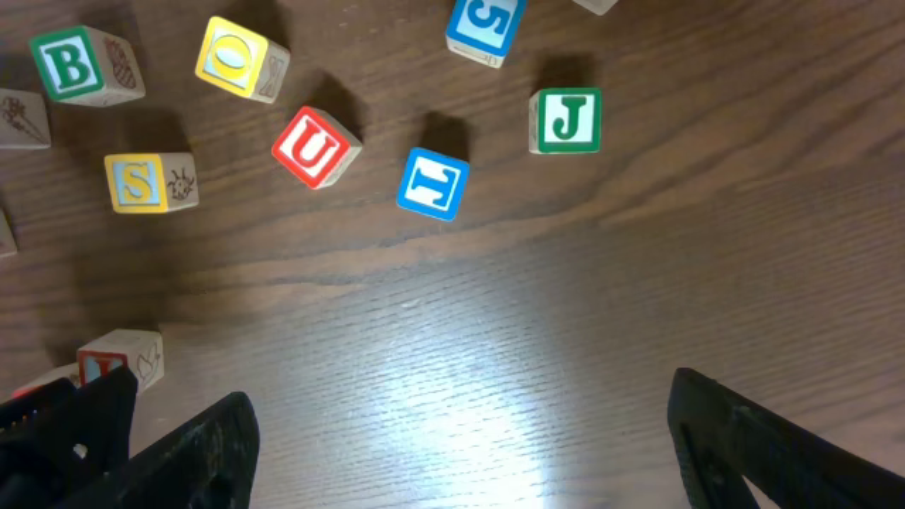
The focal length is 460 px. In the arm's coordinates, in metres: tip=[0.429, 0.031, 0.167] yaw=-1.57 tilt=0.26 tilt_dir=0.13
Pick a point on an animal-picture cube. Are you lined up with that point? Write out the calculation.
Animal-picture cube: pixel (152, 178)
Where the gripper would land: (460, 262)
Offset right in the picture ~ -0.157 m
Offset up in the picture ~ 0.049 m
Picture right, in the arm's axes = (cos(yaw), sin(yaw)) = (cos(-1.57), sin(-1.57)) = (0.001, -1.000)
Picture up, in the arm's axes = (-sin(yaw), cos(yaw)) = (1.000, 0.001)
Move = offset right * picture right + offset up * picture up = -0.157 * (0.001, -1.000) + 0.049 * (1.000, 0.001) = (0.049, 0.157) m
Target = tip + move = (0.429, 0.031) + (0.049, 0.157) = (0.478, 0.188) m
Distance to move = sqrt(0.049**2 + 0.157**2) = 0.164 m
Lined up (within 0.02 m)? 0.164 >= 0.02, so no
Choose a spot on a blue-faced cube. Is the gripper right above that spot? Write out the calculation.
Blue-faced cube: pixel (434, 178)
Where the gripper would land: (460, 262)
Offset right in the picture ~ -0.012 m
Offset up in the picture ~ 0.049 m
Picture right, in the arm's axes = (cos(yaw), sin(yaw)) = (cos(-1.57), sin(-1.57)) = (0.001, -1.000)
Picture up, in the arm's axes = (-sin(yaw), cos(yaw)) = (1.000, 0.001)
Move = offset right * picture right + offset up * picture up = -0.012 * (0.001, -1.000) + 0.049 * (1.000, 0.001) = (0.049, 0.012) m
Target = tip + move = (0.429, 0.031) + (0.049, 0.012) = (0.478, 0.043) m
Distance to move = sqrt(0.049**2 + 0.012**2) = 0.050 m
Lined up (within 0.02 m)? 0.050 >= 0.02, so no
